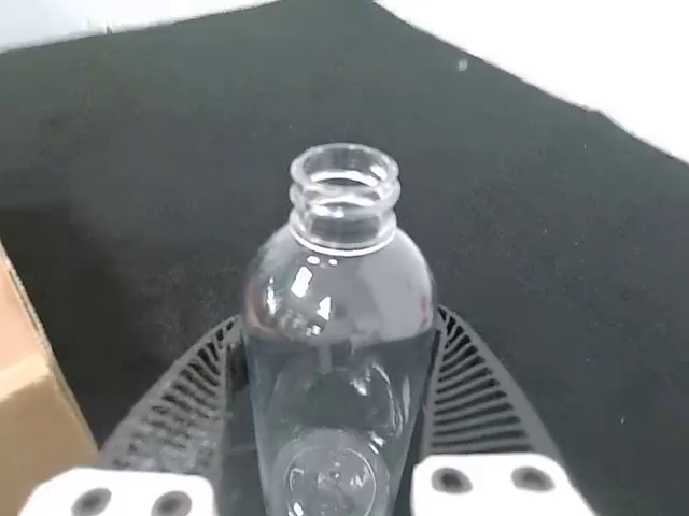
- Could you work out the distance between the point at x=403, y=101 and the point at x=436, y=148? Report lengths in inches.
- Around 2.2 inches
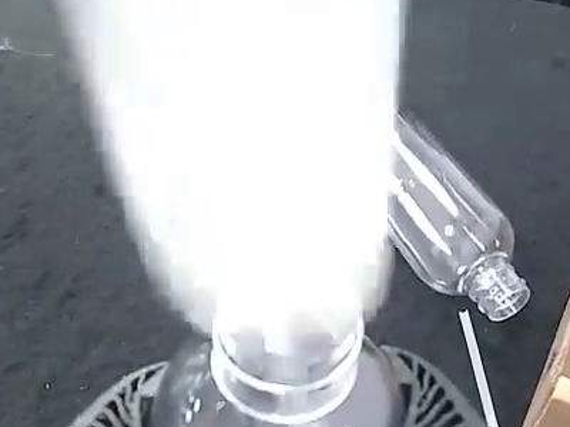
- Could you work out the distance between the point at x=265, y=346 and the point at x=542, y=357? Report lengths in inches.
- Around 7.0 inches
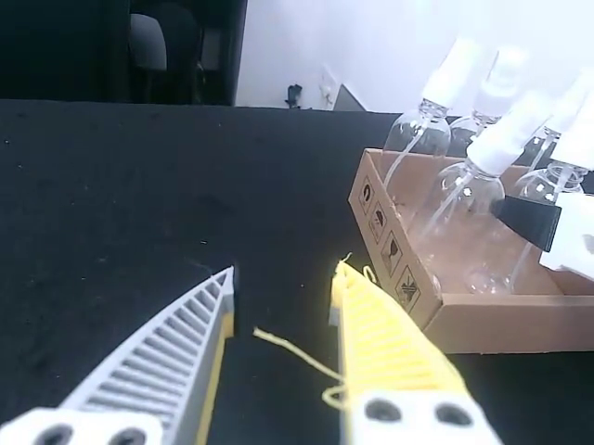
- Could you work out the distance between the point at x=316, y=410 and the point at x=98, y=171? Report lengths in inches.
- Around 9.9 inches
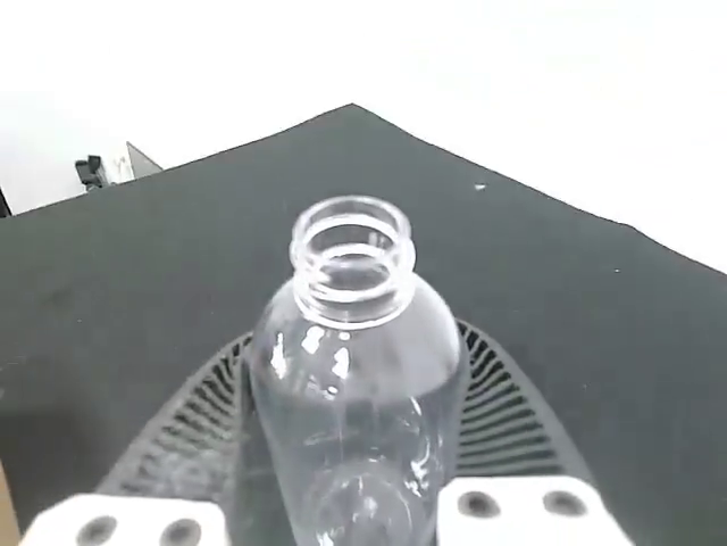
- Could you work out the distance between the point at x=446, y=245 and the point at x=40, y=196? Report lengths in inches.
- Around 44.3 inches
